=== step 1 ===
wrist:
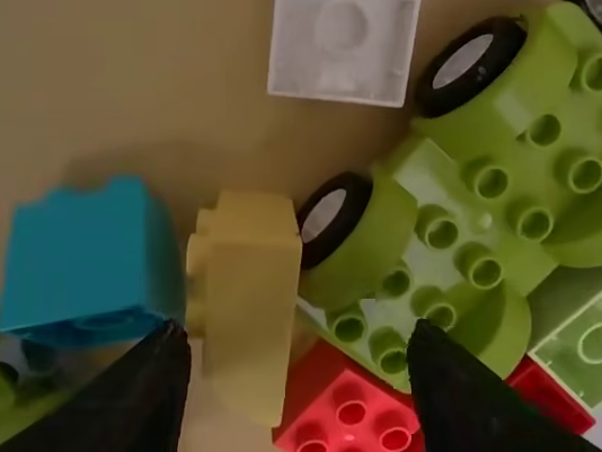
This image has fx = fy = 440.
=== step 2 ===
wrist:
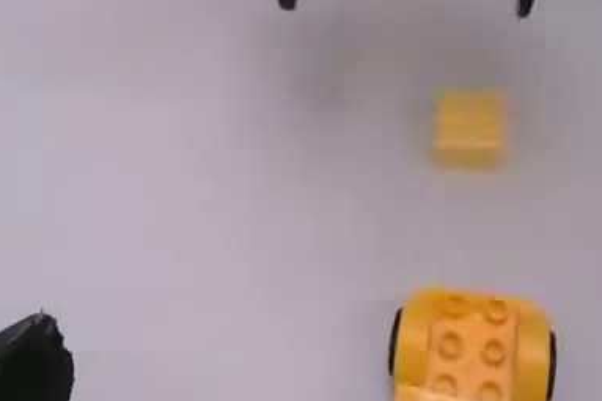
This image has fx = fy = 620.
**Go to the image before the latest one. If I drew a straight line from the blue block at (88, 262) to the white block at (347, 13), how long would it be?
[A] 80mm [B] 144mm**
A

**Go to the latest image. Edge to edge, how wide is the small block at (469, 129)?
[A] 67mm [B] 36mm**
B

